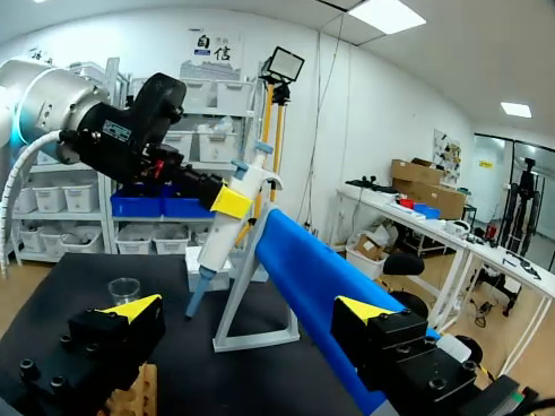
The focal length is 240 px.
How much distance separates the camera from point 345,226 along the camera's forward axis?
2.964 meters

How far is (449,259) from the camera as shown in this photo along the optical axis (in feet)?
9.125

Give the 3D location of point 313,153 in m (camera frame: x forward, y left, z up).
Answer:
(2.590, -0.408, 0.607)

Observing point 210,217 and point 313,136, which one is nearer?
point 210,217

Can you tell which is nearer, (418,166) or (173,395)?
(173,395)

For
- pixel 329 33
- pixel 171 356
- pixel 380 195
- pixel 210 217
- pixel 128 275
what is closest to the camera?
pixel 171 356

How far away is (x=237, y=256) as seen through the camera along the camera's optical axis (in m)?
0.694

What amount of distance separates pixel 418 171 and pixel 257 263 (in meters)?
3.269

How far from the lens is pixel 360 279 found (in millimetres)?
161

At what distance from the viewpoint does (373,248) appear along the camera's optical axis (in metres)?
2.145

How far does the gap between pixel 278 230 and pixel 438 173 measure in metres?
3.884

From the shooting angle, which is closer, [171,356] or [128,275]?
[171,356]

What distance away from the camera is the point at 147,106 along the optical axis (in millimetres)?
176

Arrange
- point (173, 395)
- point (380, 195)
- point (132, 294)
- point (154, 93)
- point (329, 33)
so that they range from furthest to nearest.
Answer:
point (329, 33)
point (380, 195)
point (132, 294)
point (173, 395)
point (154, 93)

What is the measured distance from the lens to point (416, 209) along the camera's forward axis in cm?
174.2

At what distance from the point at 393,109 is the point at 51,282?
12.261ft

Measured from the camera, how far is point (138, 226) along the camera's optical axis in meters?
1.901

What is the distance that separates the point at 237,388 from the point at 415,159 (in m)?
3.710

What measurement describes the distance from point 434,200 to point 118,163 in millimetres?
3111

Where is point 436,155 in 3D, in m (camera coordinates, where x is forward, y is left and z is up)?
(3.406, -2.797, 0.919)

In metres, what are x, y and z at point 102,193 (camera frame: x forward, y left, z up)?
(1.471, 1.335, 0.122)

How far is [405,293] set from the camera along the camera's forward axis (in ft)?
4.223

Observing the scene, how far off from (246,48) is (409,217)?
218.4 centimetres
